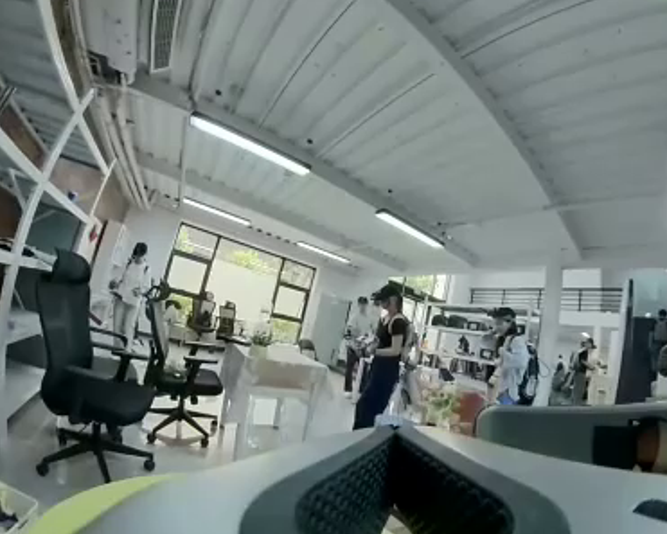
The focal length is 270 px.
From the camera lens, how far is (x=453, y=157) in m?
2.582

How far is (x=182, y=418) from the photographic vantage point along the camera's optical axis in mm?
1962

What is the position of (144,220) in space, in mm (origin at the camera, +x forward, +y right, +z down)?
(5275, -3871, -1009)

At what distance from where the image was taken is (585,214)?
96.21 inches

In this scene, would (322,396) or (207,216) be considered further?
(207,216)

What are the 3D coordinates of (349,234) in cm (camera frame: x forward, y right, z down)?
(556.5, 31.7, -66.2)

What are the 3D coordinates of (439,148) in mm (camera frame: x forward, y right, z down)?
(2539, 1023, -1232)

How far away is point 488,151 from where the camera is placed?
7.583 feet

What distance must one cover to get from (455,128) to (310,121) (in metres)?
1.433

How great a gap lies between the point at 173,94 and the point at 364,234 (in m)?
3.797

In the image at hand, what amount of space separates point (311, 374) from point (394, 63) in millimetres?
2409

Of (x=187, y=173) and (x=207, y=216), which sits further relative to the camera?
(x=207, y=216)

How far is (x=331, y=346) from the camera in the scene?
5.419m

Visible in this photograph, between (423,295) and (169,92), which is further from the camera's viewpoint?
(423,295)

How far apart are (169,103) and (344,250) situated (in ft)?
12.675

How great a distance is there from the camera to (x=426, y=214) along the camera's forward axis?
393.9 cm

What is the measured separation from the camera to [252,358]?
173.3cm

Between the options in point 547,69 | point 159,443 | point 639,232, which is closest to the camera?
point 547,69

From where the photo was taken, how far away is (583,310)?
4241 mm

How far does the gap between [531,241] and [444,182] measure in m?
1.923

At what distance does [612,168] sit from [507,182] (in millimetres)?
1102

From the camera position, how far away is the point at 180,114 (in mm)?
2743

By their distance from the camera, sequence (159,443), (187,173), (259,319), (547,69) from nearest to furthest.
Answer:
(547,69) → (159,443) → (187,173) → (259,319)
